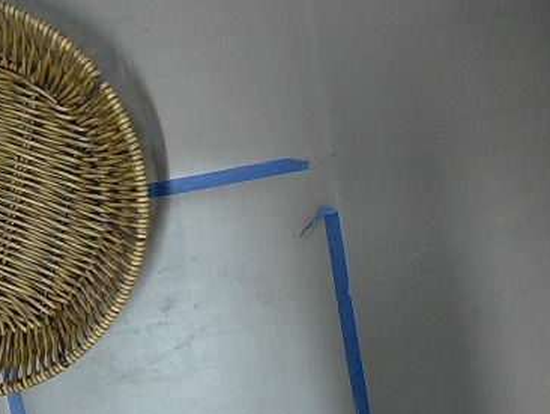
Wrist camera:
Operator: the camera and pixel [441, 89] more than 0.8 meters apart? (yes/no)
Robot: No
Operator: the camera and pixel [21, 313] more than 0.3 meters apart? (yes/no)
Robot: Yes
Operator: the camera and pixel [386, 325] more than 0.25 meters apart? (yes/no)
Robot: Yes
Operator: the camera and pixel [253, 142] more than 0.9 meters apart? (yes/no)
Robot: No
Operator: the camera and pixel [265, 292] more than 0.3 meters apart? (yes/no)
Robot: Yes
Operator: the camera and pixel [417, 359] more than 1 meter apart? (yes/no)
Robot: No
